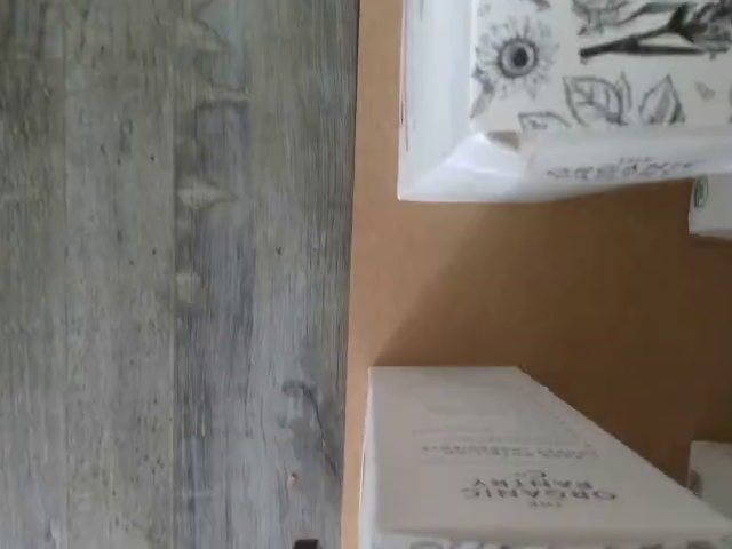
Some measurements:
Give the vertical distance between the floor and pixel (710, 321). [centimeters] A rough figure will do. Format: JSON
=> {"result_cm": 8}
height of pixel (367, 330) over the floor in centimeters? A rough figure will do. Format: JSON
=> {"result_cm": 7}
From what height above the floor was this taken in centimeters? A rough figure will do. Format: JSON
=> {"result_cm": 37}
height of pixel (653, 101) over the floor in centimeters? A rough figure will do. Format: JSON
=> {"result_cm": 26}
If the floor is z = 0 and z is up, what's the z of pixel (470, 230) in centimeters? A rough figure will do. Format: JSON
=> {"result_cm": 7}
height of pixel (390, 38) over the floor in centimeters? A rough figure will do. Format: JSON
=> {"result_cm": 7}
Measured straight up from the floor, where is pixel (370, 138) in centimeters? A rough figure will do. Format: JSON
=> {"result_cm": 7}
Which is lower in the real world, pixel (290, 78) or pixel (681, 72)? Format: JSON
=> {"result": "pixel (290, 78)"}
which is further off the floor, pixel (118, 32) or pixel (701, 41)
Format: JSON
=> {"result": "pixel (701, 41)"}
